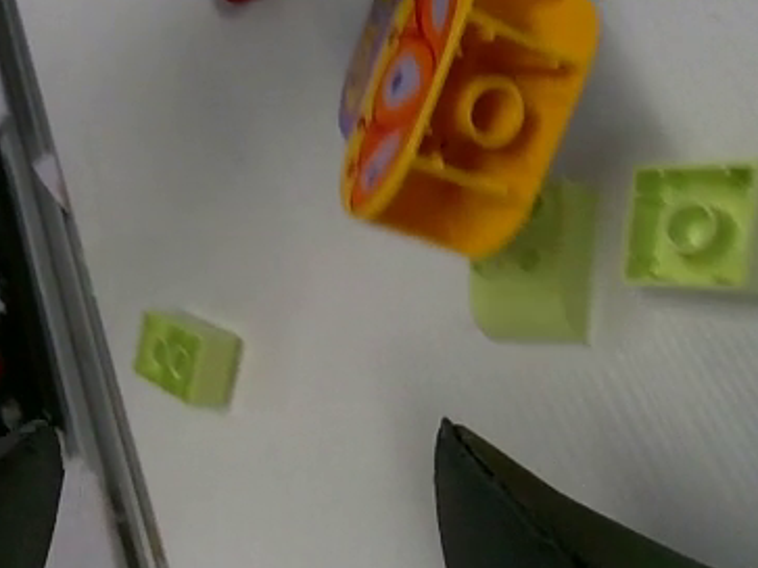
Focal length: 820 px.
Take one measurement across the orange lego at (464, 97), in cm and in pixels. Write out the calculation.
Real size ≈ 4.6 cm
Opposite edges: (376, 63), (561, 134)
Size in the image = √((561 - 376)² + (134 - 63)²) = 198 px
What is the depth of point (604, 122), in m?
0.24
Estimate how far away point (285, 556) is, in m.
0.34
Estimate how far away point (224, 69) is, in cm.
37.8
